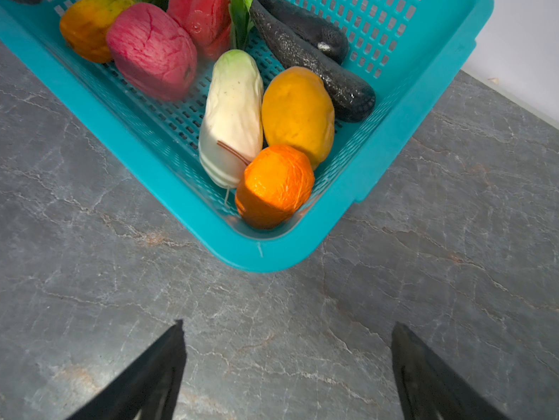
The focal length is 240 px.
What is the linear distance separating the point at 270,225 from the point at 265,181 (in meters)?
0.028

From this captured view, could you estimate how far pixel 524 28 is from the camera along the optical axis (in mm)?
248

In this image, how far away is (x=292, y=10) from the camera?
0.230 meters

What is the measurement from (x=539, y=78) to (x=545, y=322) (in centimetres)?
26.1

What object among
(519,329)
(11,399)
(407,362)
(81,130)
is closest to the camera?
(407,362)

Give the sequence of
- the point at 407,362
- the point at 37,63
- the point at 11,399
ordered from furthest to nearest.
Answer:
the point at 11,399, the point at 37,63, the point at 407,362

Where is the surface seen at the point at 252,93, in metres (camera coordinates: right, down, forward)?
(-0.022, -0.091, 0.196)

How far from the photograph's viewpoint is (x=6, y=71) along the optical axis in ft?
0.833

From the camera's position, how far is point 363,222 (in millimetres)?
221

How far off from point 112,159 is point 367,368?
11.08 inches

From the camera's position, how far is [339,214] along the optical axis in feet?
0.409

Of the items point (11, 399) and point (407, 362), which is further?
point (11, 399)

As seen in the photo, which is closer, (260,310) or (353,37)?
(260,310)

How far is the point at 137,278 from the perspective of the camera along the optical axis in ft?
0.660

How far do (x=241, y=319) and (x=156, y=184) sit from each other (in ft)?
0.399

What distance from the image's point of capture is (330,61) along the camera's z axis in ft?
0.696

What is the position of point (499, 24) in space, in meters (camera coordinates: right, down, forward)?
(0.253, -0.199, 0.258)

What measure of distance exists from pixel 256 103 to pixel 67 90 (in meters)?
0.119

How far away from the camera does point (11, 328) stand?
18.8 centimetres

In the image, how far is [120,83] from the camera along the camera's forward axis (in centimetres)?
24.1

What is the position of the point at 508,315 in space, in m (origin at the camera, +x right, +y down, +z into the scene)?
(0.199, 0.086, 0.202)

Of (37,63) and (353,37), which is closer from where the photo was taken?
(37,63)

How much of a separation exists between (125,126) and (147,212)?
97 mm
